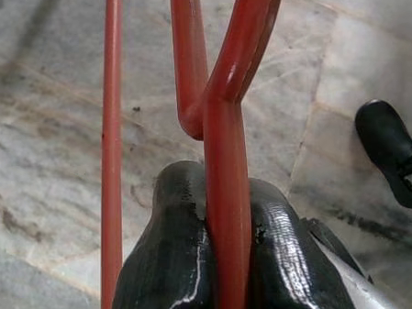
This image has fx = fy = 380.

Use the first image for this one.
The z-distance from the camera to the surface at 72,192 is 63.7 centimetres.
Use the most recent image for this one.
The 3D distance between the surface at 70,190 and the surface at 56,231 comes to 7.8 centimetres.
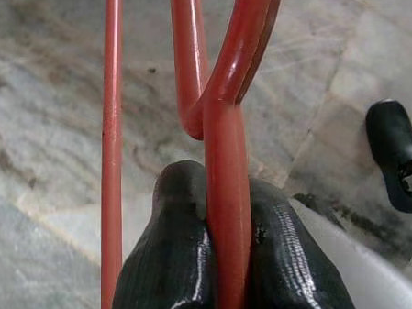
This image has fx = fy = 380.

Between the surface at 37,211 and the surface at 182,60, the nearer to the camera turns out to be the surface at 182,60.
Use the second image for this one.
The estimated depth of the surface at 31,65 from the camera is 62.1 centimetres.
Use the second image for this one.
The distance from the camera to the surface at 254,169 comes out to 63.6 centimetres.
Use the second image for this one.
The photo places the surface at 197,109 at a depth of 7.7 centimetres.
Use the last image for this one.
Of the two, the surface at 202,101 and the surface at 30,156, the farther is the surface at 30,156.
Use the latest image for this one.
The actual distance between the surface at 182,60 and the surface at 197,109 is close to 2.2 centimetres.
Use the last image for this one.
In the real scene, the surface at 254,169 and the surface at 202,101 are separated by 57.0 centimetres, point to point.
